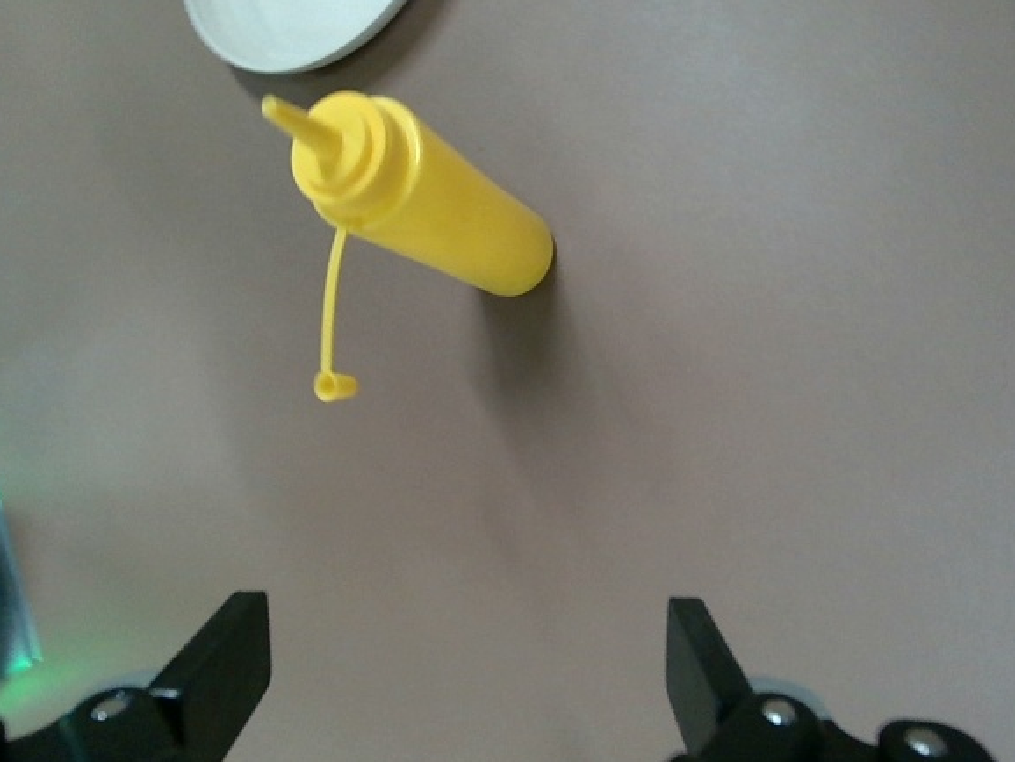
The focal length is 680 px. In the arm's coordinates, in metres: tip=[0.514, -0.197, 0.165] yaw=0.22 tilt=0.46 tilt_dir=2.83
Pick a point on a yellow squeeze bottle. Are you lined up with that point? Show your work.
Yellow squeeze bottle: at (376, 172)
Spot straight below the gripper: (632, 528)
Offset right in the image ~ -0.045 m
Offset up in the image ~ 0.126 m
Image right, in the arm's axes = (cos(yaw), sin(yaw)) = (cos(0.22), sin(0.22)) = (0.976, 0.218)
Image up, in the arm's axes = (-sin(yaw), cos(yaw)) = (-0.218, 0.976)
Move = offset right * image right + offset up * image up = -0.045 * (0.976, 0.218) + 0.126 * (-0.218, 0.976) = (-0.071, 0.113) m
Goal = tip + move = (0.514, -0.197) + (-0.071, 0.113) = (0.443, -0.084) m
Length of the move = sqrt((-0.071)**2 + 0.113**2) = 0.133 m
Lined up (within 0.02 m)? 0.133 >= 0.02, so no
